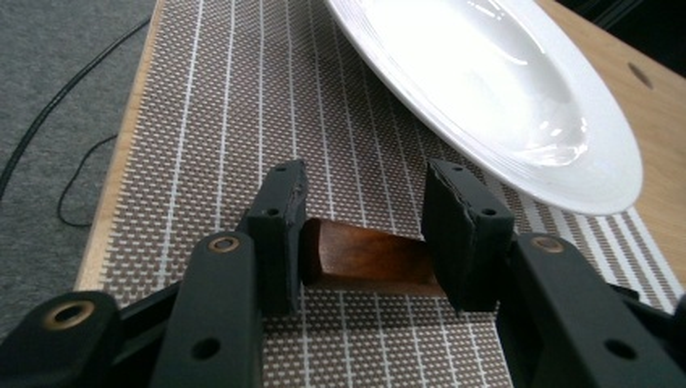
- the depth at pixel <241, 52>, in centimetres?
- 14.1 centimetres
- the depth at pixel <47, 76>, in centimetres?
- 81.7 centimetres
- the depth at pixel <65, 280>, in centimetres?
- 65.1 centimetres
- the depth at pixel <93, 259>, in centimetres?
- 8.4 centimetres
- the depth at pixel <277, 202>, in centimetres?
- 7.7 centimetres
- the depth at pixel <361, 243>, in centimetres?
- 10.2 centimetres
